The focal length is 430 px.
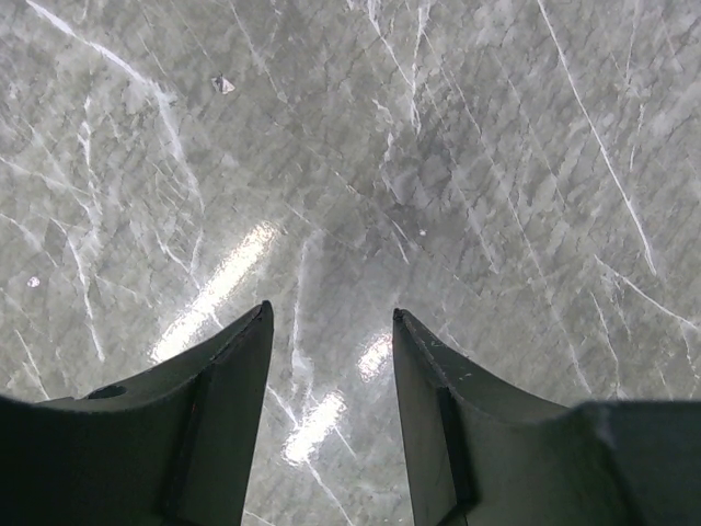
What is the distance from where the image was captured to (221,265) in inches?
11.16

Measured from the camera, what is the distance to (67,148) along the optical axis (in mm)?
269

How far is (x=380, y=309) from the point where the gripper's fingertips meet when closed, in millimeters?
148

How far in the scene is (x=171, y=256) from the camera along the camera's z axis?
0.920 ft

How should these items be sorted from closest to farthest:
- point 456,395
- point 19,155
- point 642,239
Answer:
point 456,395
point 19,155
point 642,239

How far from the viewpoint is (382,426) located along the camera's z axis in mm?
302

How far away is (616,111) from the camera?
0.29 m

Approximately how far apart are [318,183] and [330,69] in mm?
74

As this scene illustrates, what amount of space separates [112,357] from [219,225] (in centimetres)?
11.4

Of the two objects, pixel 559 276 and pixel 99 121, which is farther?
pixel 559 276

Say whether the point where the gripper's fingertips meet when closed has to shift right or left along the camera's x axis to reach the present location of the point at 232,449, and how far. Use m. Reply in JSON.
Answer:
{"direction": "left", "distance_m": 0.022}

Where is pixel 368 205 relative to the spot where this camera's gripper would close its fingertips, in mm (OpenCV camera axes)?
(19, -58, 138)

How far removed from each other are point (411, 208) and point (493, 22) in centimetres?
13.5

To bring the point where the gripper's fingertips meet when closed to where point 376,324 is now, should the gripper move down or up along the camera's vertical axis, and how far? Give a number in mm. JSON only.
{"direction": "down", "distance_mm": 23}

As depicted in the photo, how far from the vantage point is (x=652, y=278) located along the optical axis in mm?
308

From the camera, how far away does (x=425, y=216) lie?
291 millimetres

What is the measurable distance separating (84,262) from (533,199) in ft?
1.00

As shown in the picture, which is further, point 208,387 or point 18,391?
point 18,391

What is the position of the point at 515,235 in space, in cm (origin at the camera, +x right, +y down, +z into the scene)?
(11.5, -2.1, 29.7)

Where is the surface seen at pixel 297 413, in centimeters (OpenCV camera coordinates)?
(-3.6, 10.2, 29.6)

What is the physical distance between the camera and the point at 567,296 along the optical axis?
30.4 cm

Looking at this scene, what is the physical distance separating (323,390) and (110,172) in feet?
0.66

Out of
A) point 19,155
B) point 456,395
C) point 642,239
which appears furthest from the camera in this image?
point 642,239

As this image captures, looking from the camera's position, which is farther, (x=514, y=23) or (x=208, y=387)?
(x=514, y=23)

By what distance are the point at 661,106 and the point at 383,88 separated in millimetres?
196

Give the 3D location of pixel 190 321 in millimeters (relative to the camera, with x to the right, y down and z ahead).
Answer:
(-106, 37, 285)

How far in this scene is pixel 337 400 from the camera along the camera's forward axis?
29.8cm
